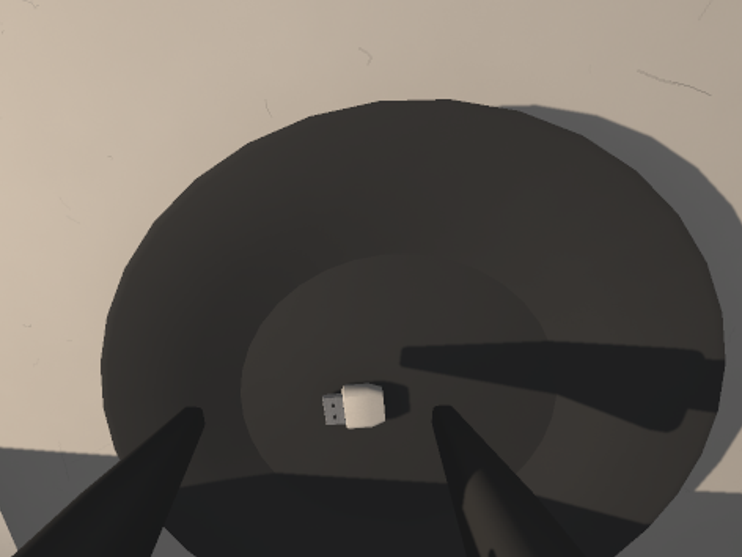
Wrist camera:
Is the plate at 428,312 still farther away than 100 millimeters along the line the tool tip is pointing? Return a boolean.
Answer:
False
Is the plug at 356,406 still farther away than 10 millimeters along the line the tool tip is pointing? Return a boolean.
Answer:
True
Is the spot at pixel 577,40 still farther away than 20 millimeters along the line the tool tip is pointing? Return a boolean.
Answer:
True
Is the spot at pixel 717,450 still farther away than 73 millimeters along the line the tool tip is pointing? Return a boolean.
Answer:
False
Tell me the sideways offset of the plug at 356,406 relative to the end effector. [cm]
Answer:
1.4 centimeters right.
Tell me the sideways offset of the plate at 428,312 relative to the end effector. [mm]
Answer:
43 millimeters right.
